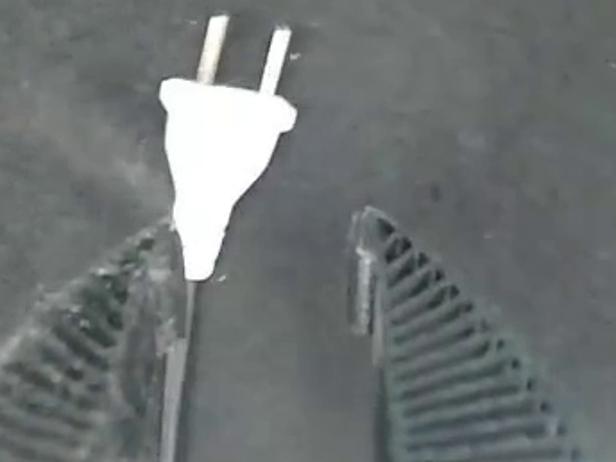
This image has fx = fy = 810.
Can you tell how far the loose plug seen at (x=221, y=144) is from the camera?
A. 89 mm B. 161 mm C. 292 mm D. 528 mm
B. 161 mm
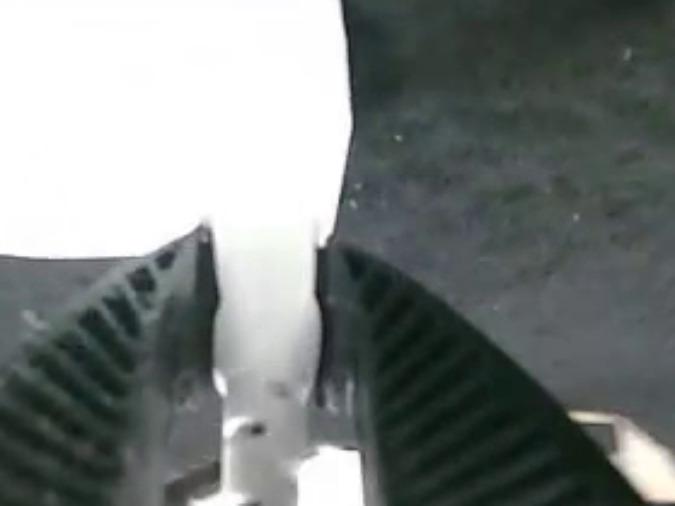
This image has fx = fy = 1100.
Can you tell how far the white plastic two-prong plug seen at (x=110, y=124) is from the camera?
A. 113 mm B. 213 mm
A. 113 mm
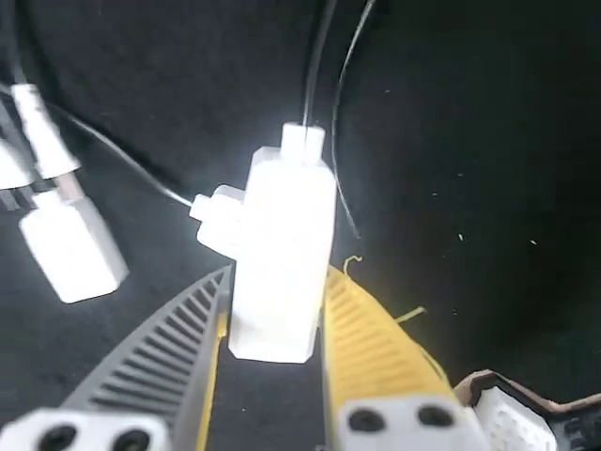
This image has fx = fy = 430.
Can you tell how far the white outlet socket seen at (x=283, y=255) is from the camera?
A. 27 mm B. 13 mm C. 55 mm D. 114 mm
D. 114 mm
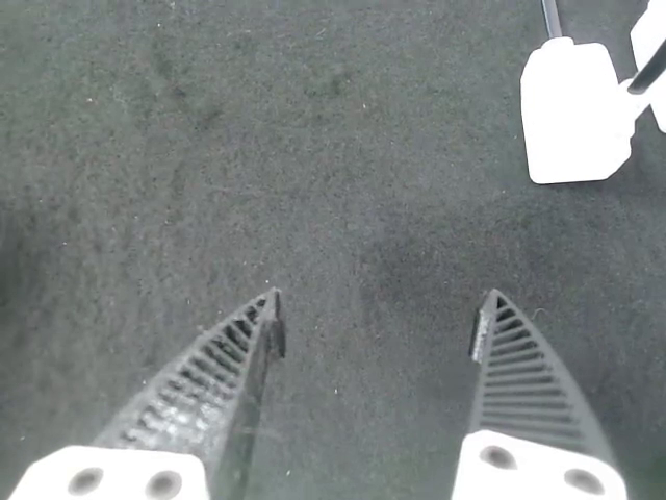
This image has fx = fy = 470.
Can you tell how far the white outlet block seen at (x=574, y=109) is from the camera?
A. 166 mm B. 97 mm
A. 166 mm
